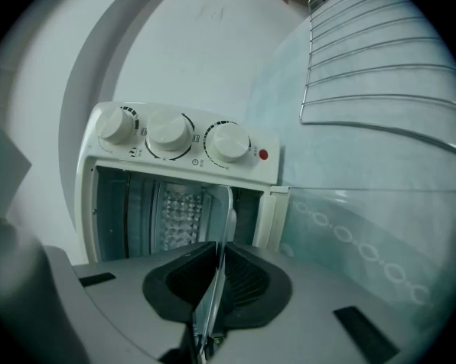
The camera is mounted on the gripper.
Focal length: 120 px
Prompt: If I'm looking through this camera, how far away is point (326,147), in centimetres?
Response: 10 centimetres

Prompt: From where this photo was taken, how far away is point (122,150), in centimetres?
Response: 9 centimetres

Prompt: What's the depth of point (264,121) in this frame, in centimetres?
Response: 23 centimetres

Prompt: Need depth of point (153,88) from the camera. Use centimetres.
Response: 34 centimetres

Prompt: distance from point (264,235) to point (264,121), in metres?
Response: 0.22 metres

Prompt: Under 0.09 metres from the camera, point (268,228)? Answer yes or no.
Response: no

